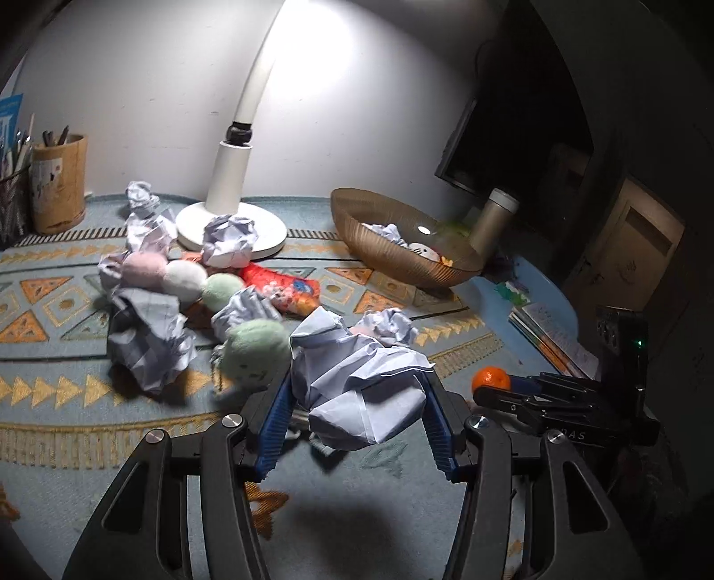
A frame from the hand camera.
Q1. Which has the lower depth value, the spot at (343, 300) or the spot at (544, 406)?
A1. the spot at (544, 406)

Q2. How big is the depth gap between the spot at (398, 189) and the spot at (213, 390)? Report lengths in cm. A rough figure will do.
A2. 41 cm

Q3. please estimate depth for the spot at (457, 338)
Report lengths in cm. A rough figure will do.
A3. 34 cm

